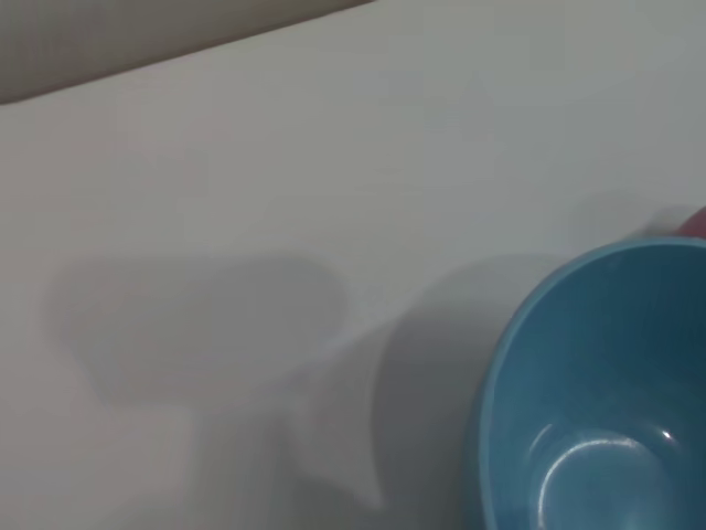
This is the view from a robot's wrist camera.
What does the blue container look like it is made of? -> Smooth, shiny plastic
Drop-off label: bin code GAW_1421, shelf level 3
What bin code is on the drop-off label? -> The bin code on the drop-off label is GAW_1421.
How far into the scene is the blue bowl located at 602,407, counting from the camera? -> 23.7 cm
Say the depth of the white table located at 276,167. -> 28.5 cm
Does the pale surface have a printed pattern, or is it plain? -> The pale surface is plain, with only soft shadows falling across it.
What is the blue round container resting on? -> The blue container is resting on a plain white surface.
